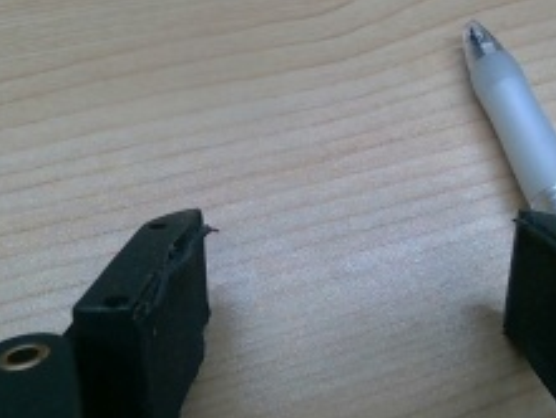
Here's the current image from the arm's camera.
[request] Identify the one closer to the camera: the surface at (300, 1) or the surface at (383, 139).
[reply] The surface at (383, 139).
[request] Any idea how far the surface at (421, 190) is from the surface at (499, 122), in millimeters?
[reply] 24 mm.
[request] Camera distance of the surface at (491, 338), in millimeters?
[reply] 103 mm.
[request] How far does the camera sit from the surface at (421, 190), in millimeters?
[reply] 120 mm.
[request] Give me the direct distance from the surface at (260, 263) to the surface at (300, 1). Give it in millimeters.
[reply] 82 mm.
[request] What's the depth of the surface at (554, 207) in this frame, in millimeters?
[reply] 107 mm.
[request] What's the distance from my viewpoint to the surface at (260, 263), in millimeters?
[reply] 113 mm.
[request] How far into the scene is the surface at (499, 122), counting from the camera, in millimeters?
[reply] 122 mm.
